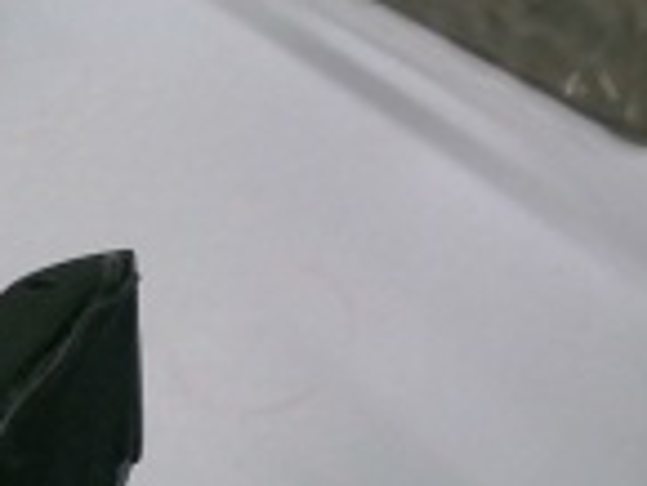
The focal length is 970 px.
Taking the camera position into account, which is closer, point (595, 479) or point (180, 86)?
point (595, 479)

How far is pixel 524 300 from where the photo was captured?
198mm

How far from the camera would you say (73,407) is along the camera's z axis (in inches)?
3.18

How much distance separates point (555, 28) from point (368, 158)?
0.176 feet

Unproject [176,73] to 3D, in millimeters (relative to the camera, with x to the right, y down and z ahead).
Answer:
(-40, -47, 274)

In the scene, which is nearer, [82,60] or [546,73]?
[546,73]

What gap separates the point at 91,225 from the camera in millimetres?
239

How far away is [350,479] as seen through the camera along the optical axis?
179mm

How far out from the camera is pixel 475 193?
22.2 centimetres

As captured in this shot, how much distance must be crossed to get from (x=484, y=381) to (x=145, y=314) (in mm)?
76

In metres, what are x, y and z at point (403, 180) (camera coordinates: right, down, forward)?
(0.019, -0.015, 0.229)

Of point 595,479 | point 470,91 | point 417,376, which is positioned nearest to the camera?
point 595,479

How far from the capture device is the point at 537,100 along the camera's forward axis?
0.239 metres

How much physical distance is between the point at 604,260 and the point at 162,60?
14.2 centimetres

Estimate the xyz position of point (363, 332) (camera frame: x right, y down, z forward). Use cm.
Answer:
(0.9, 1.8, 20.1)

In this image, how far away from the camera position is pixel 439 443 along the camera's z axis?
180mm

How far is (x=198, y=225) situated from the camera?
23.2 cm

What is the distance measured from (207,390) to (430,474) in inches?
1.96

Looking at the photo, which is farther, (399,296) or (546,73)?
(546,73)

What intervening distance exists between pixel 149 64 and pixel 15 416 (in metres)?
0.220

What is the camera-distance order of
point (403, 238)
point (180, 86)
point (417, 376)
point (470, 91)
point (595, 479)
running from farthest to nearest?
point (180, 86)
point (470, 91)
point (403, 238)
point (417, 376)
point (595, 479)

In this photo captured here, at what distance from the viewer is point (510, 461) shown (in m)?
0.175

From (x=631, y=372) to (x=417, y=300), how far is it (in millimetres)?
46
